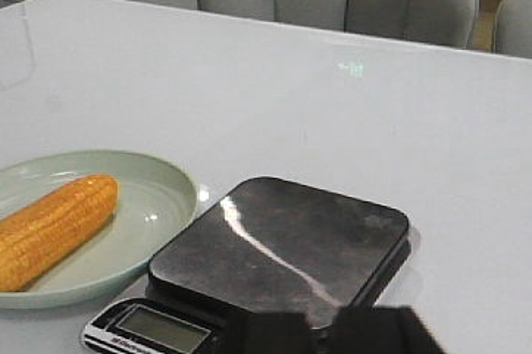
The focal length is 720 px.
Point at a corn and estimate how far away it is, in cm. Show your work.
Position in the image: (25, 243)
Opposite edges: (23, 207), (58, 260)
Apparent size = sqrt((58 - 23)^2 + (260 - 207)^2) = 64 px
True size ≈ 4.5 cm
Depth = focal length * true size / apparent size = 720 * 4.5 / 64 = 50.6 cm
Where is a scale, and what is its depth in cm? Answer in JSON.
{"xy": [281, 246], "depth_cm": 47.2}
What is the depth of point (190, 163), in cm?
65.8
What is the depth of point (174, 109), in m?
0.770
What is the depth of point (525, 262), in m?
0.518
